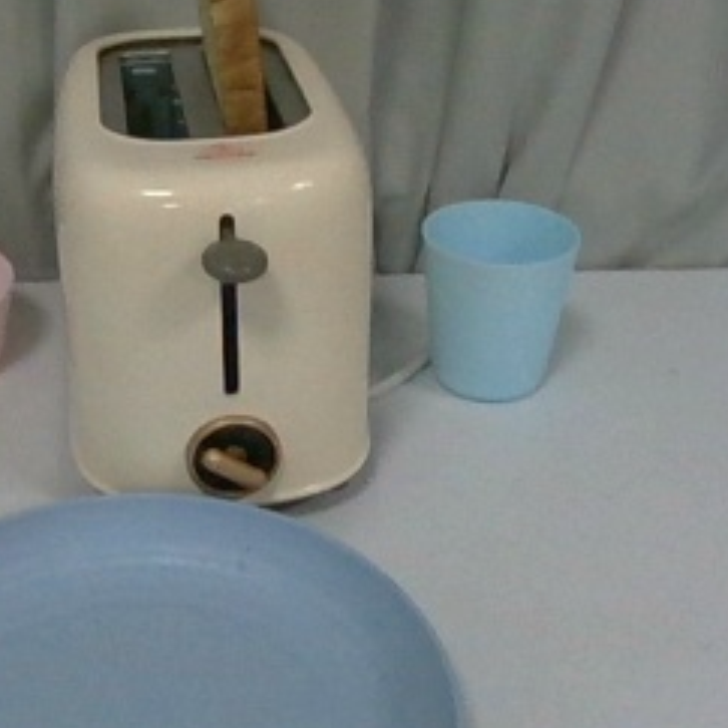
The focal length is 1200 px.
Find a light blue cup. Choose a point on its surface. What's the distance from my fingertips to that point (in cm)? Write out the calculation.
Where the fingertips would meet: pixel (294, 620), depth ≈ 10.0 cm
Light blue cup: pixel (509, 320), depth ≈ 58.3 cm
Forward = object depth − fingertip depth = 58.3 − 10.0 = 48.3 cm
Right of the fingertips ≈ 14.3 cm
Down from the fingertips ≈ -3.8 cm
Total distance = √(forward² + right² + down²) = √(48.3² + 14.3² + (-3.8)²) = 50.5 cm
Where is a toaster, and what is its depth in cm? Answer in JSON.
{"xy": [215, 254], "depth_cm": 44.7}
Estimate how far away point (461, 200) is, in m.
0.693
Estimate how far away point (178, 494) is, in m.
0.497
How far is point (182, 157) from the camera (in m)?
0.471
